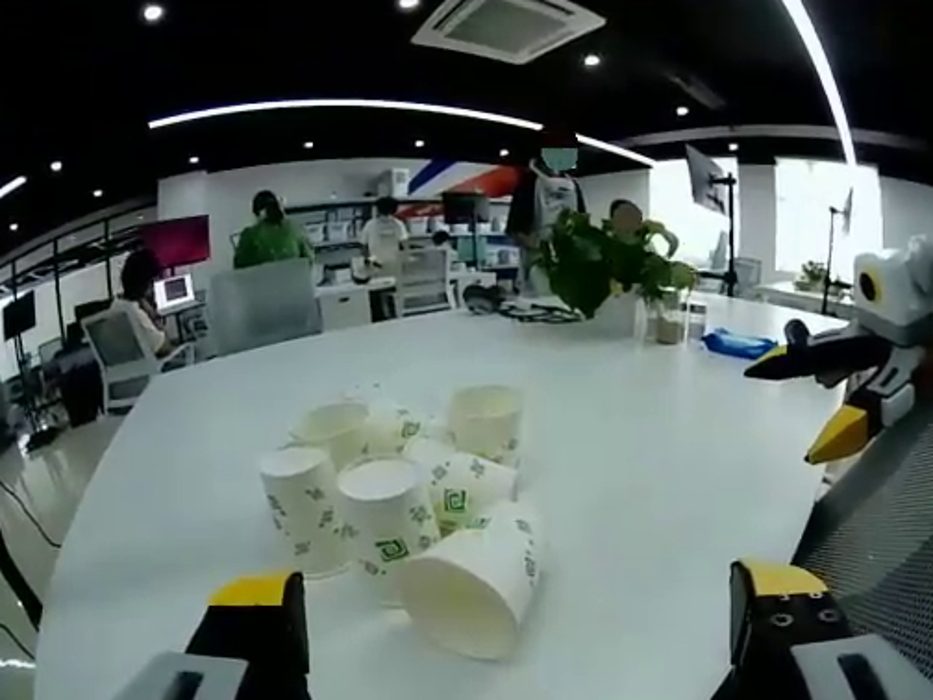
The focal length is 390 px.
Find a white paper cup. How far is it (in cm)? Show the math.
Position in the image: (487, 410)
Opposite edges: (447, 420), (519, 426)
Apparent span = √((519 − 447)² + (426 − 420)²) = 72 px
Physical span ≈ 5.7 cm
Distance = focal length × physical span / apparent span = 390 × 5.7 / 72 = 30.9 cm
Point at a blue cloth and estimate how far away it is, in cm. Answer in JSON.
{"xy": [721, 343], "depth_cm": 75.9}
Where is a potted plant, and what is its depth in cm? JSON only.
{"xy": [593, 265], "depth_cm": 81.4}
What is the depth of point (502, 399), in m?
0.337
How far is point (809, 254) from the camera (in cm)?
392.7
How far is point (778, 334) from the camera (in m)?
0.966
